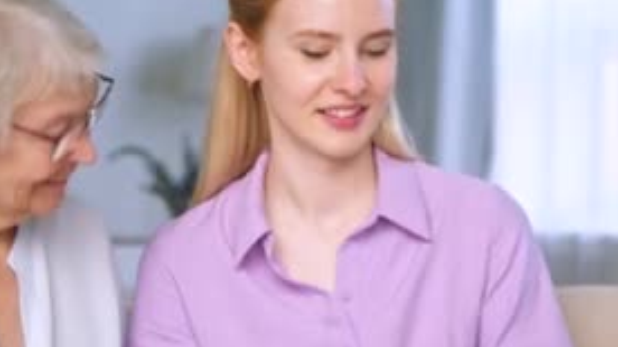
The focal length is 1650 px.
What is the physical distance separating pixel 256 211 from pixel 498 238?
266mm

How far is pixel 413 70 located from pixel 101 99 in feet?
16.4

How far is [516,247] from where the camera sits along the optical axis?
5.87ft

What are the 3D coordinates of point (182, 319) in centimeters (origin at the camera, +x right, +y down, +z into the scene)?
(-14, 16, 181)

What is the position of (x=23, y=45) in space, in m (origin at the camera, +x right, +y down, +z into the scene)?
(-0.28, -0.13, 1.63)

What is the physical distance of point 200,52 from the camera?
6.24 meters

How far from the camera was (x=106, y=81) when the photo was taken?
172 cm

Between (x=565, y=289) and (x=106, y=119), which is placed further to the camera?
(x=106, y=119)

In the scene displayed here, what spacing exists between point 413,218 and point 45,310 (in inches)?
15.9

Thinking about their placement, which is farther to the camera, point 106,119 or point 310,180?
point 106,119

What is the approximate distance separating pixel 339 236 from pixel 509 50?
177 inches

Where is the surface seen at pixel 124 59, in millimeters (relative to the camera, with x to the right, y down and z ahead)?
(-705, -436, 6312)

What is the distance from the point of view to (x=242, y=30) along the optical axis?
1.82m

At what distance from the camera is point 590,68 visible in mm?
5937

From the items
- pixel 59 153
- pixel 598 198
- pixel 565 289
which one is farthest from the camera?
pixel 598 198

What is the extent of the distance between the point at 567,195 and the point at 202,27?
1.55m

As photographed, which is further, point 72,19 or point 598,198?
point 598,198

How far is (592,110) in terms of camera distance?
5923 millimetres

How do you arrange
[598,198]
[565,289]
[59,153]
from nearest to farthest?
[59,153] < [565,289] < [598,198]

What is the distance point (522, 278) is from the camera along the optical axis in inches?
70.0

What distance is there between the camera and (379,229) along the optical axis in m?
1.80

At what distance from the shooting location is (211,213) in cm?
186

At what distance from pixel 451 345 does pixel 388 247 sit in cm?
13
